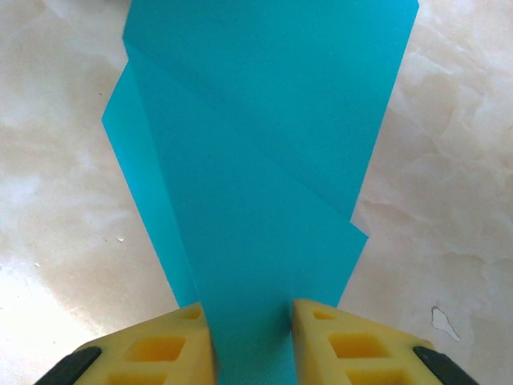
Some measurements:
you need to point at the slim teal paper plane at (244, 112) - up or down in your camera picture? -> up
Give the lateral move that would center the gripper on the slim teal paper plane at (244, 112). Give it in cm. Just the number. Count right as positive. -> -0.5
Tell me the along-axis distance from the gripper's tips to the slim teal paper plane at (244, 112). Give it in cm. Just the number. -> 4.3
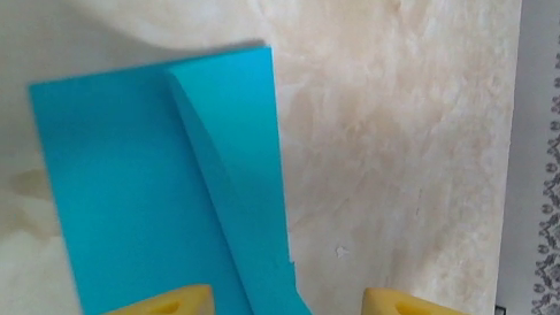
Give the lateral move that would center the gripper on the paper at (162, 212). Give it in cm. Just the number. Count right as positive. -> -4.2
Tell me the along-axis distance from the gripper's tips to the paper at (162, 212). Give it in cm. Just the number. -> 5.8
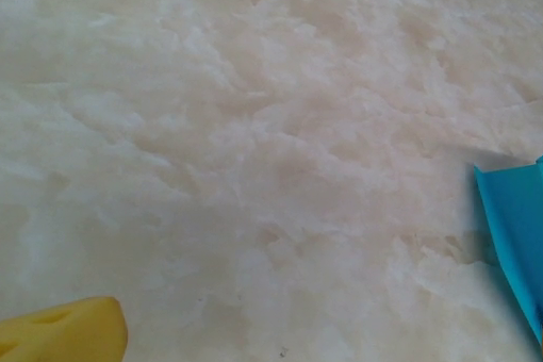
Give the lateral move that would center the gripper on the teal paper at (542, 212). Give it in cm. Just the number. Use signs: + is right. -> +13.7
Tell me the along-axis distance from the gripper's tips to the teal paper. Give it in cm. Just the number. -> 16.5
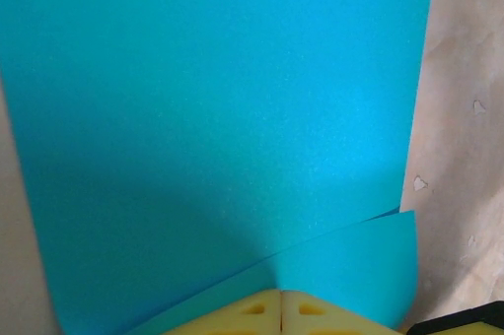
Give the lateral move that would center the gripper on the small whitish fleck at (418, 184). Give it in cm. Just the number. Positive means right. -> +4.9
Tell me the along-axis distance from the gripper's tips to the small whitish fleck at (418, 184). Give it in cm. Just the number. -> 5.3
